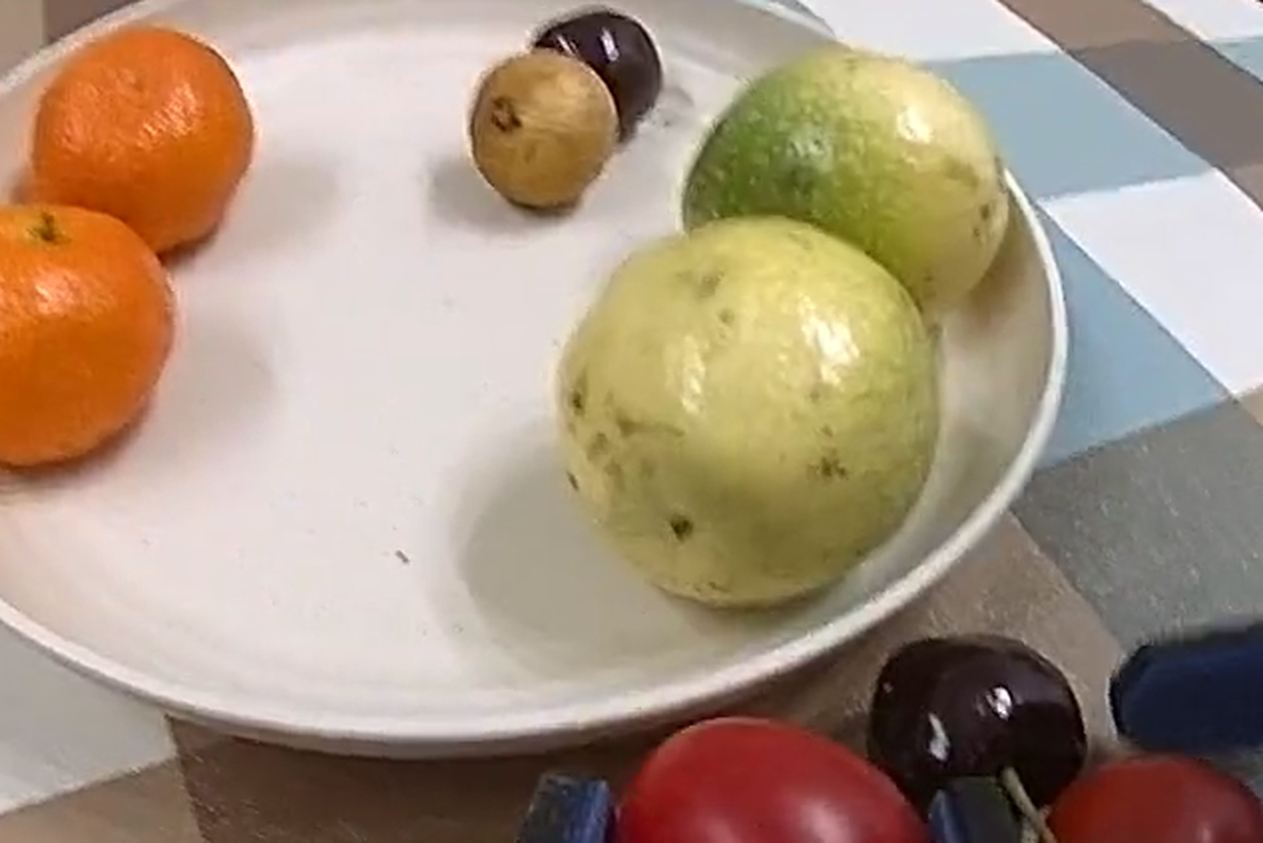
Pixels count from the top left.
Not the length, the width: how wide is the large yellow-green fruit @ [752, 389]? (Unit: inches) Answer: 2.1 in
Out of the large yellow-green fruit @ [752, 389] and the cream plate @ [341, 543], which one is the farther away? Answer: the cream plate
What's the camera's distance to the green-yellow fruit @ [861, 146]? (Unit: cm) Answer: 20.5 cm
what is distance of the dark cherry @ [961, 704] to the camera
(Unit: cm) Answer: 16.1 cm
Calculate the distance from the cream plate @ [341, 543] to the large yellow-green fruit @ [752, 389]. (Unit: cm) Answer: 7.7 cm
